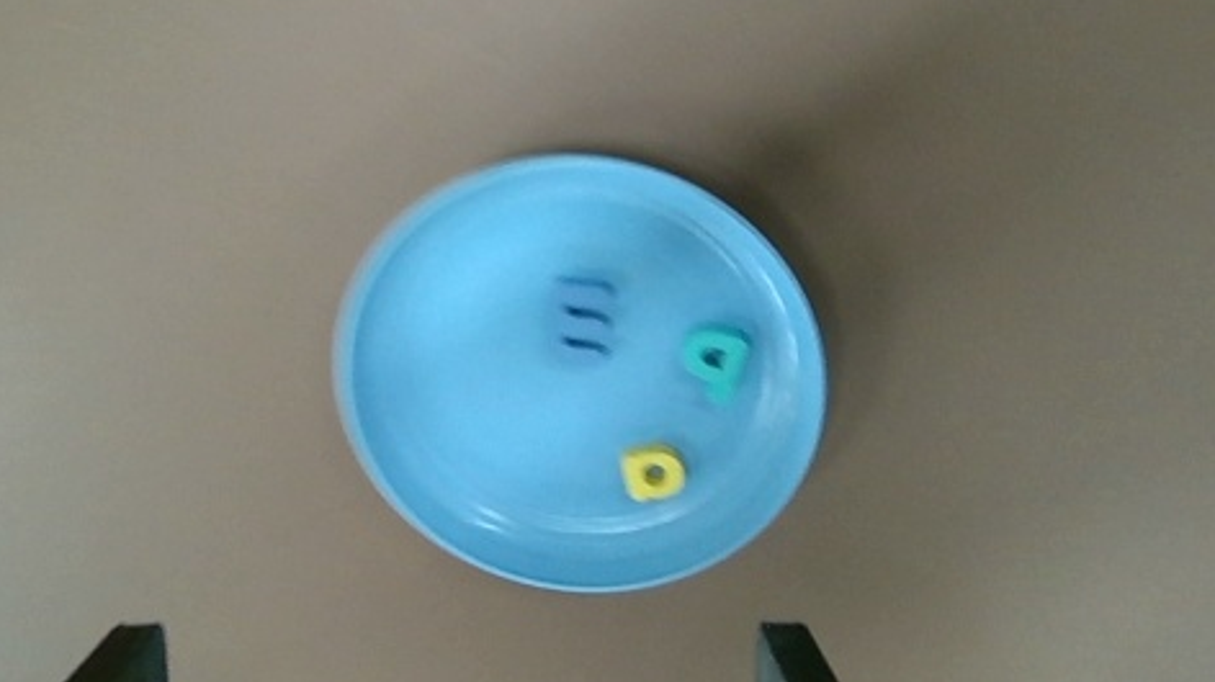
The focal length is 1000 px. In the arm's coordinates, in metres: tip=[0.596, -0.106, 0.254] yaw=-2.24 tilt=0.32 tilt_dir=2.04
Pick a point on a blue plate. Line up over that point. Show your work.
Blue plate: pixel (444, 413)
Spot straight below the gripper: (584, 200)
Gap right in the image ≈ -0.061 m
Gap up in the image ≈ -0.098 m
Image right, in the arm's axes = (cos(yaw), sin(yaw)) = (cos(-2.24), sin(-2.24)) = (-0.620, -0.784)
Image up, in the arm's axes = (-sin(yaw), cos(yaw)) = (0.784, -0.620)
Move = gap right * image right + gap up * image up = -0.061 * (-0.620, -0.784) + (-0.098) * (0.784, -0.620) = (-0.039, 0.109) m
Goal = tip + move = (0.596, -0.106) + (-0.039, 0.109) = (0.557, 0.003) m
Length of the move = sqrt((-0.039)^2 + 0.109^2) = 0.116 m
Already lined up (within 0.02 m)? 0.116 >= 0.02, so no
